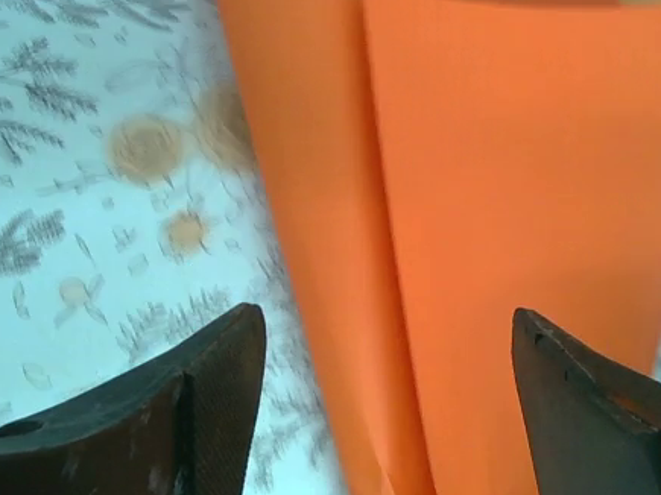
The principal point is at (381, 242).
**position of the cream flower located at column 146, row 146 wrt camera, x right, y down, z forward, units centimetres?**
(-9.8, -4.0, 24.8)

